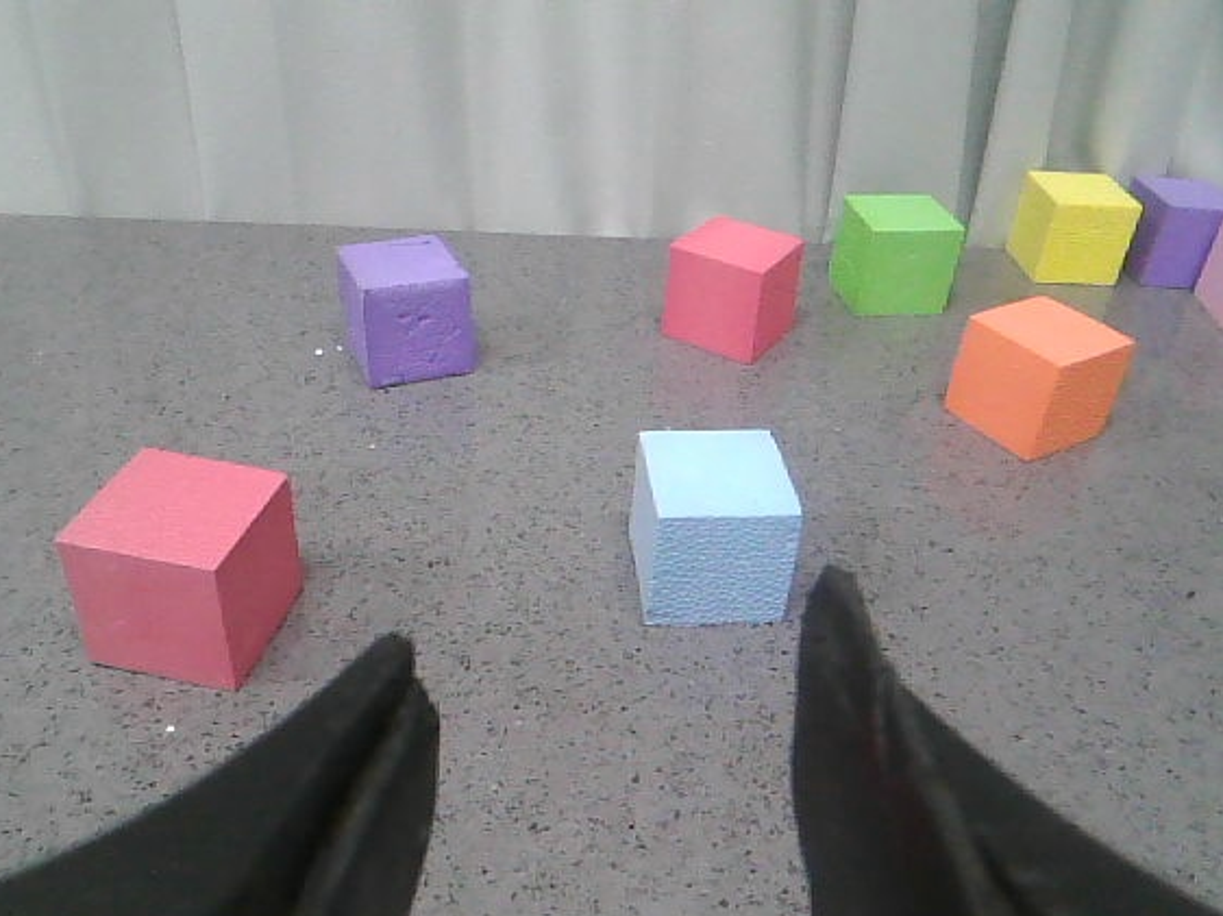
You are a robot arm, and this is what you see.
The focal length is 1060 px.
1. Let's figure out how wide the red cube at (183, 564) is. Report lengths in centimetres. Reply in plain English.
Around 9.3 centimeters, I'd say.
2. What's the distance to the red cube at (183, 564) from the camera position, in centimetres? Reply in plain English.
It's roughly 36.7 centimeters from the lens.
